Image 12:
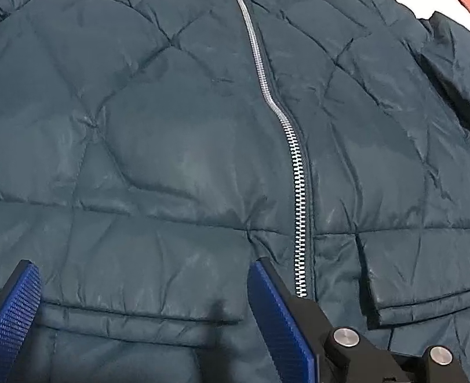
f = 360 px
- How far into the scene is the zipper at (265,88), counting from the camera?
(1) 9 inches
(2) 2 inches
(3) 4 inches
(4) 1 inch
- 1
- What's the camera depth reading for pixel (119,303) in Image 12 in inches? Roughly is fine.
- 5 inches
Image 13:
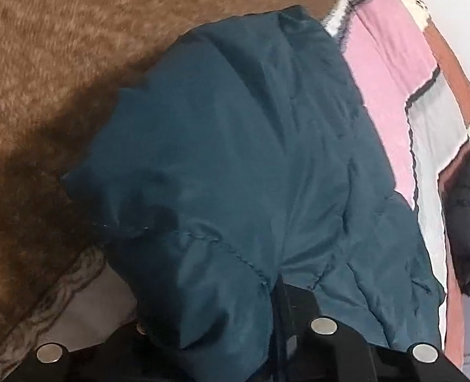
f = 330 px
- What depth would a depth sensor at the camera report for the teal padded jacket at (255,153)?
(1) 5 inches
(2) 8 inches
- 1
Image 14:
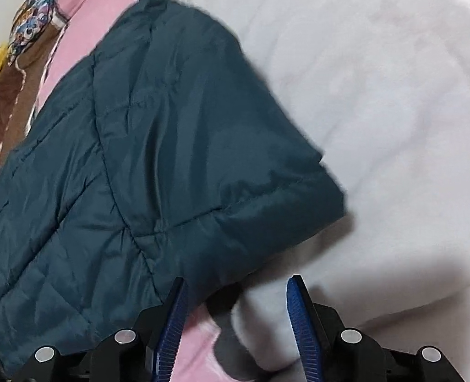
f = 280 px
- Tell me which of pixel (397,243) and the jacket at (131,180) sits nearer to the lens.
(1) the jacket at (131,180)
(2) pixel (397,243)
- 2
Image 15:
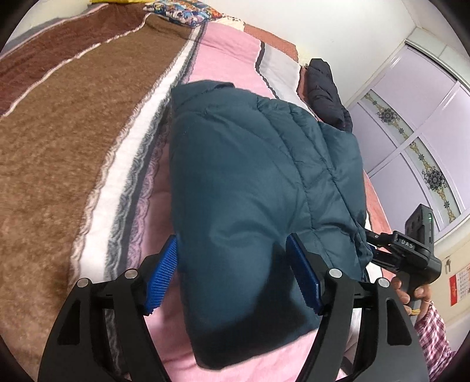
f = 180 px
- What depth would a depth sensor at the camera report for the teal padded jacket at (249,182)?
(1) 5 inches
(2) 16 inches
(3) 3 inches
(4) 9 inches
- 1
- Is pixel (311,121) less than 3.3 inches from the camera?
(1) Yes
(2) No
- 2
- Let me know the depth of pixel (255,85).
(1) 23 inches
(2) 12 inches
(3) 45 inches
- 1
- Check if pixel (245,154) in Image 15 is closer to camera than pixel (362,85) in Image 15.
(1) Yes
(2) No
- 1
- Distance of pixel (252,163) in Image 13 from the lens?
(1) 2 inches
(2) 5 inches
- 2
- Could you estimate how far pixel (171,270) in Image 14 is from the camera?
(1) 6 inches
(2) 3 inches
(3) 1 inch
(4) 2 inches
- 1
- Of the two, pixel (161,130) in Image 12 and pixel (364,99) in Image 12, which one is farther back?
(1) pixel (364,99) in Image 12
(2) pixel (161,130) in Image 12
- 1
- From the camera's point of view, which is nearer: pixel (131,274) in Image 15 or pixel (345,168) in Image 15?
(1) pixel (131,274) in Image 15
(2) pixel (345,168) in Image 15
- 1
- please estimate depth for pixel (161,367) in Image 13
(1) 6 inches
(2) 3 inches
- 2
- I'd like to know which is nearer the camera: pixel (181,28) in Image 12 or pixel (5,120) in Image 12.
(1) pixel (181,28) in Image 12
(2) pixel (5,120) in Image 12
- 2
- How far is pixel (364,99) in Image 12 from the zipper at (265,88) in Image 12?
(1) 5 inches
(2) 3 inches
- 2
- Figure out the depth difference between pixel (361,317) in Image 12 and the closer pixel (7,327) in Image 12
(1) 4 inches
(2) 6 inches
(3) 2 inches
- 1
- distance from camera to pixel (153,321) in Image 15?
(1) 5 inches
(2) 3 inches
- 1
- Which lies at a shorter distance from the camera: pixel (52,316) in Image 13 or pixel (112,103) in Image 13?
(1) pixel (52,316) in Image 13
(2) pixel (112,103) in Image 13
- 1
